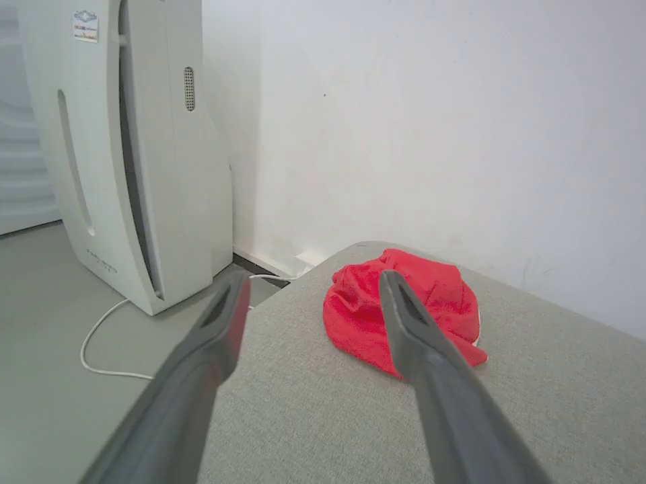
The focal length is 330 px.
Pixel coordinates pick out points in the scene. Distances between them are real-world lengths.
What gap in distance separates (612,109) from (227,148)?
0.929 m

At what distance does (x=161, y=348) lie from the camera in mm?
795

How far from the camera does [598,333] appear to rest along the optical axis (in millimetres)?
420

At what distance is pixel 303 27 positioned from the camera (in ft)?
2.497

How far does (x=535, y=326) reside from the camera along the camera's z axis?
415mm

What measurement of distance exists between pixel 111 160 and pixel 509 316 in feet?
2.495

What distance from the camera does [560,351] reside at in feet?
1.221

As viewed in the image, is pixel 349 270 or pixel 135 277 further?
pixel 135 277

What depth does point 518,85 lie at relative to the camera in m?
0.562

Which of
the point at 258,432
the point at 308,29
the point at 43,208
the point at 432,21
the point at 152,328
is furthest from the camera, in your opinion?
the point at 43,208

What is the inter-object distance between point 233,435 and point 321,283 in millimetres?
242

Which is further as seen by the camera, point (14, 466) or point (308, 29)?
point (308, 29)

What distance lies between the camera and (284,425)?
27.8 centimetres

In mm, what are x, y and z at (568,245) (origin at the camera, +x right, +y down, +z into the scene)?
(451, 6, 590)

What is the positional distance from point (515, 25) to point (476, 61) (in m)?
0.075

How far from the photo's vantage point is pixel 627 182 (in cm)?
51.4

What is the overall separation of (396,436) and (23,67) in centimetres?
144.1

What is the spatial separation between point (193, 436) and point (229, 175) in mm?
1015

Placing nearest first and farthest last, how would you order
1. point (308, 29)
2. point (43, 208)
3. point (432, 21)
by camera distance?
1. point (432, 21)
2. point (308, 29)
3. point (43, 208)

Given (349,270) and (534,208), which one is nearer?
(349,270)

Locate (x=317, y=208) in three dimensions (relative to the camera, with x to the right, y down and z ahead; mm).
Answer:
(-16, -92, 904)

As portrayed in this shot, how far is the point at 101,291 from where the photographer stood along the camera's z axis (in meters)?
0.963

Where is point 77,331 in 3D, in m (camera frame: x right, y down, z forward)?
(-0.622, 0.225, 0.816)
